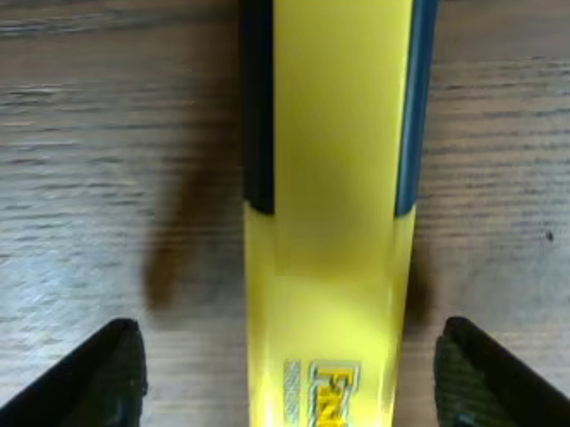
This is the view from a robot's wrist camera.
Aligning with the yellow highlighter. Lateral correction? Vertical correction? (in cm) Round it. right: 1 cm / up: 4 cm
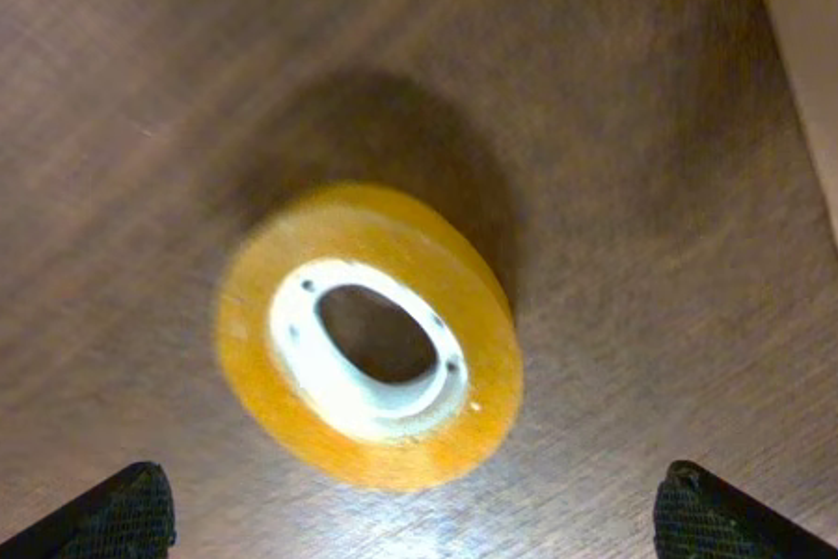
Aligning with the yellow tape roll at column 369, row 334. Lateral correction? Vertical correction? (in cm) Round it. left: 1 cm / up: 1 cm
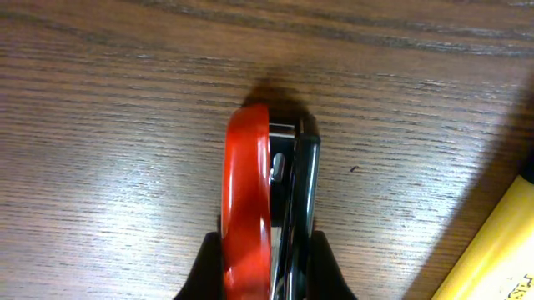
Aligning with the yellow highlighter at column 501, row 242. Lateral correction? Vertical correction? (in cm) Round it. right: 7 cm / up: 1 cm
